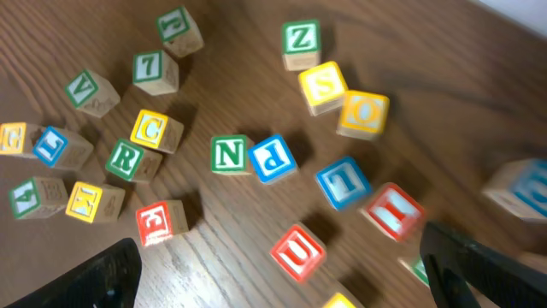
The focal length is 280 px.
Are you pointing at the cube near (x=156, y=133) closely enough that the miss is under 4.9 cm? No
How far does the arm still need to advance before the fingertips are even with the cube near (x=156, y=133)? I need it in centimeters. Leave out the unit. 15.2
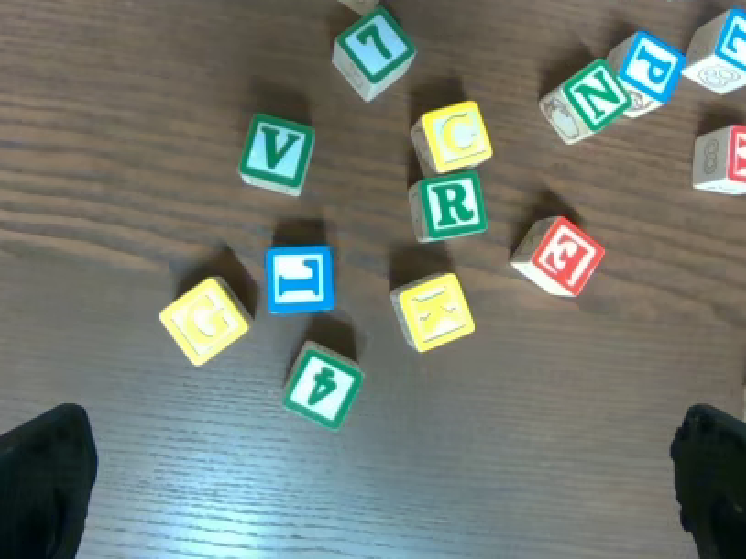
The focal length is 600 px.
How far does the arm still need to advance before the fingertips are even with the cube near (x=371, y=46)? I need it in centimeters. Leave out the unit. 22.8
